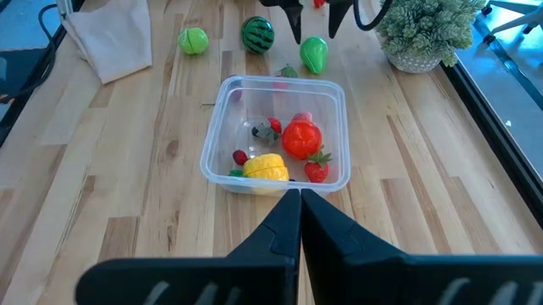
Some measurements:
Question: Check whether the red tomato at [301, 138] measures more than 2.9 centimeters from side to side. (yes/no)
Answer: yes

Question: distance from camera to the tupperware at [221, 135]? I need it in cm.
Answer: 36.4 centimeters

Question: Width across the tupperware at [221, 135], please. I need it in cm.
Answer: 17.4 centimeters

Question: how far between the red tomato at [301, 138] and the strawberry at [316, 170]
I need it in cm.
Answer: 4.6 centimeters

